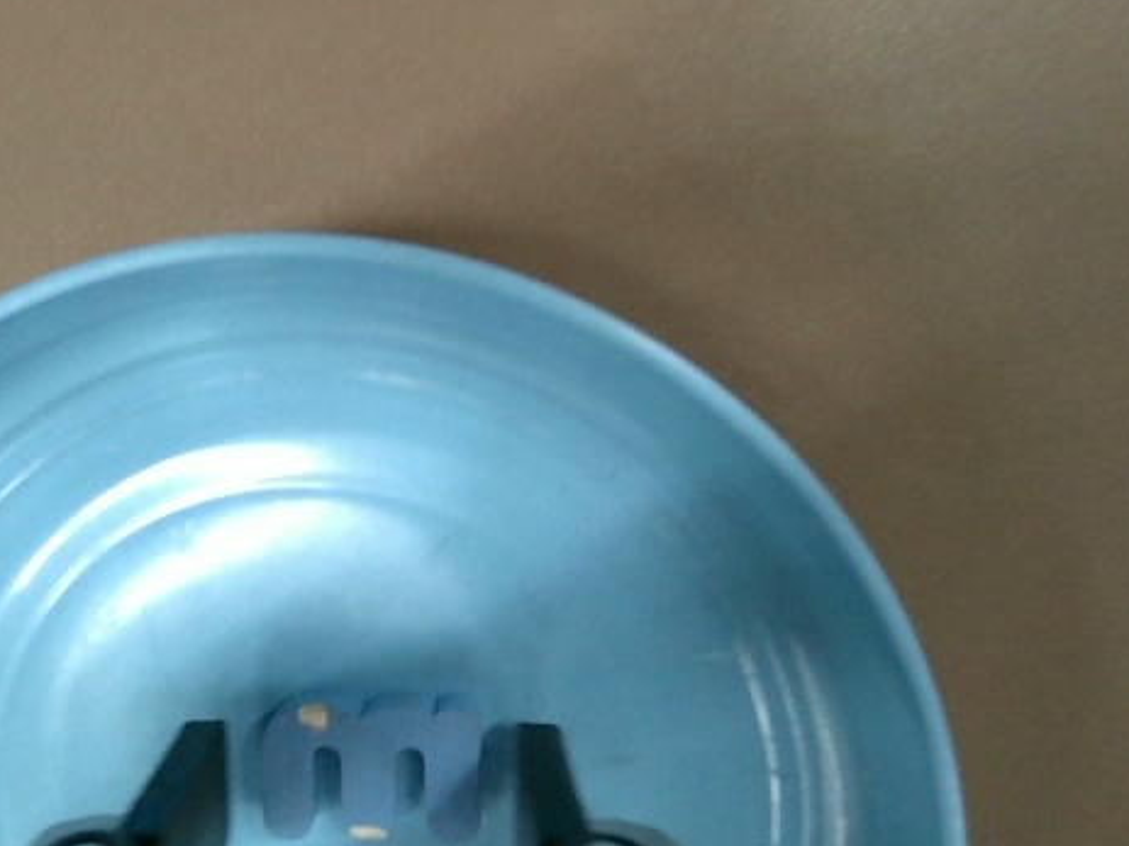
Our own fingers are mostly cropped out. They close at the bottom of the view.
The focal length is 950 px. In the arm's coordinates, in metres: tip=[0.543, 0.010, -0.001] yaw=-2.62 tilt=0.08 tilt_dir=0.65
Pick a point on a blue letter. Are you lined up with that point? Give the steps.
Blue letter: pixel (374, 764)
Spot straight below the gripper: (367, 806)
Offset right in the image ≈ 0.002 m
Offset up in the image ≈ 0.010 m
Image right, in the arm's axes = (cos(yaw), sin(yaw)) = (cos(-2.62), sin(-2.62)) = (-0.867, -0.498)
Image up, in the arm's axes = (-sin(yaw), cos(yaw)) = (0.498, -0.867)
Move = offset right * image right + offset up * image up = 0.002 * (-0.867, -0.498) + 0.010 * (0.498, -0.867) = (0.003, -0.010) m
Target = tip + move = (0.543, 0.010) + (0.003, -0.010) = (0.546, 0.000) m
Length of the move = sqrt(0.003^2 + (-0.010)^2) = 0.010 m
Lined up (within 0.02 m)? 0.010 < 0.02, so yes
